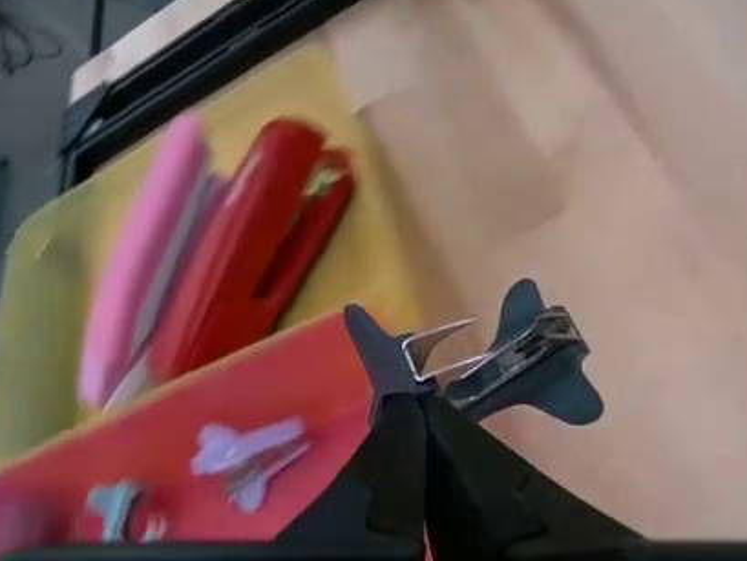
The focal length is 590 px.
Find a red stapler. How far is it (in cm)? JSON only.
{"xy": [282, 209], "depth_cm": 32.9}
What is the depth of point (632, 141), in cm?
29.8
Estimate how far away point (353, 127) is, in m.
0.38
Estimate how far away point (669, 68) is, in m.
0.31
